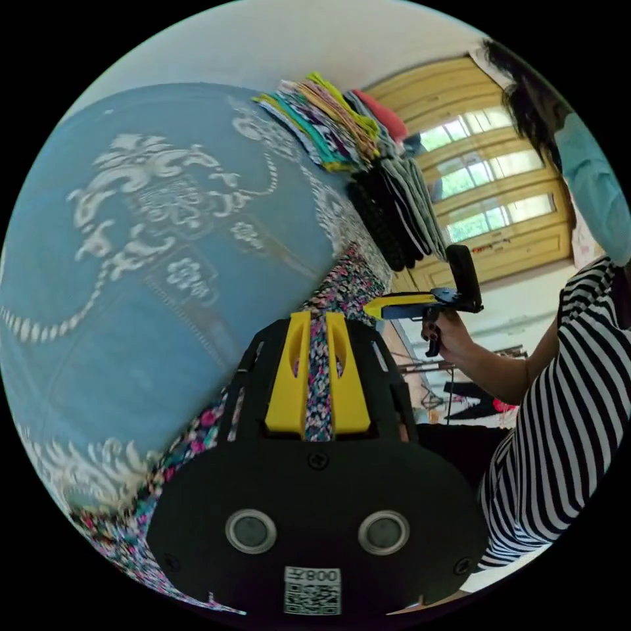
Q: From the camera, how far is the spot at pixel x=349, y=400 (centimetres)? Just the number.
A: 7.1
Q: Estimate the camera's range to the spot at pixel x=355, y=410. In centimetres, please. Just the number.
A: 6.8
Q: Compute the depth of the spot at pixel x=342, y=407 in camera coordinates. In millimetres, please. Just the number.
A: 69
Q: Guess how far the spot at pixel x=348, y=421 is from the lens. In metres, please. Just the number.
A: 0.064
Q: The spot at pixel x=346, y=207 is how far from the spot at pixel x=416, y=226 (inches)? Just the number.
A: 13.2
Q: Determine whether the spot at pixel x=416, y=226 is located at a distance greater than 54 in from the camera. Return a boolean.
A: false
